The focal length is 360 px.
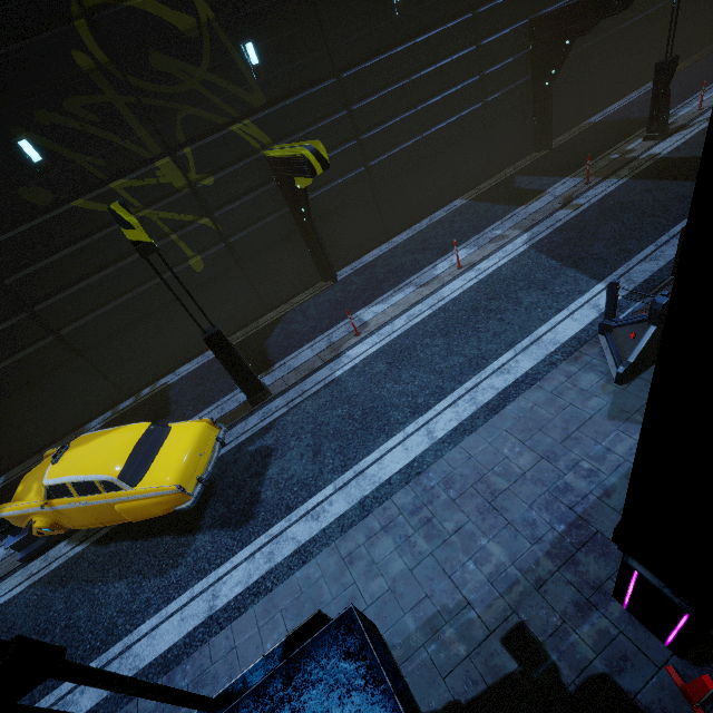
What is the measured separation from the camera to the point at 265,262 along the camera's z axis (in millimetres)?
13422

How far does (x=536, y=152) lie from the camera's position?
16.9m

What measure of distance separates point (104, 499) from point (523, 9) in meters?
20.9

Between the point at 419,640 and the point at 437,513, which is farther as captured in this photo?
the point at 437,513

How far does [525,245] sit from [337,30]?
9137 mm

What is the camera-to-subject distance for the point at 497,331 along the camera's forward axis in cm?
887

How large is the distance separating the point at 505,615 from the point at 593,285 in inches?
303

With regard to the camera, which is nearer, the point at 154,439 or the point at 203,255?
the point at 154,439

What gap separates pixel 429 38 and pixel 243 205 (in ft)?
29.2

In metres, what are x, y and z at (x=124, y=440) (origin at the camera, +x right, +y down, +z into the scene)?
(-4.68, 1.69, 7.18)

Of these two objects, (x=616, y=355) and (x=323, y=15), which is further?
(x=323, y=15)

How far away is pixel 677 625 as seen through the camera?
10.8 ft

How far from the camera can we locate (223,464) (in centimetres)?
879

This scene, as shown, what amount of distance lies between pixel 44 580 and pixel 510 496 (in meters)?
10.2

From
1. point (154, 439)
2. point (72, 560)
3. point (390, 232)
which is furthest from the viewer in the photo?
point (390, 232)

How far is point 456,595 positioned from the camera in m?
5.14

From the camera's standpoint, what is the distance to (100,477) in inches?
266

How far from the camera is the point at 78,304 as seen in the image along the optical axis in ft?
36.2

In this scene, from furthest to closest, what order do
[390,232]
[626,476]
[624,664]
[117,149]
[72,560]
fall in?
1. [390,232]
2. [117,149]
3. [72,560]
4. [626,476]
5. [624,664]

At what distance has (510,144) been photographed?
16.4 metres

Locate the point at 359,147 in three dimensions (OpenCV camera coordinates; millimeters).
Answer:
(103, -7700, 13141)

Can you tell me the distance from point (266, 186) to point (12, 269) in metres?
7.71

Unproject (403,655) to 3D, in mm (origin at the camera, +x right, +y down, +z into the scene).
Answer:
(643, 4061, 4840)
